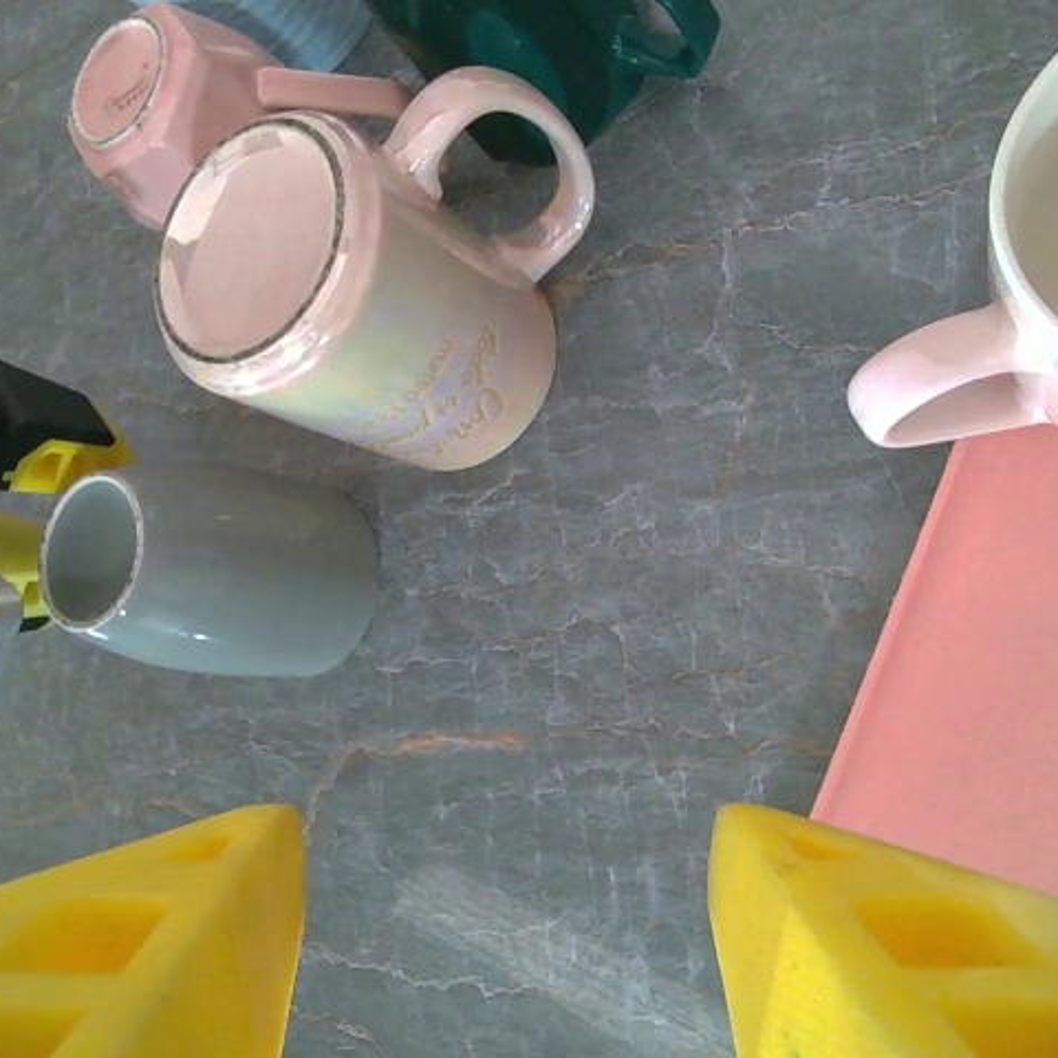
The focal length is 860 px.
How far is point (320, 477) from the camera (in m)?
0.368
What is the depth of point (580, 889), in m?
0.287
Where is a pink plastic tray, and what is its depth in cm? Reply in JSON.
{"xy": [1021, 739], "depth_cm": 23.2}
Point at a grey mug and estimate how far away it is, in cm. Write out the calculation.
Position in the image: (210, 571)
Endpoints: (43, 557), (377, 584)
Size in the image = √((377 − 43)² + (584 − 557)²) = 335 px
Actual size ≈ 11.8 cm
Depth = focal length × actual size ÷ size in the image = 860 × 11.8 ÷ 335 = 30.3 cm
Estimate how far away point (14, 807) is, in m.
0.432
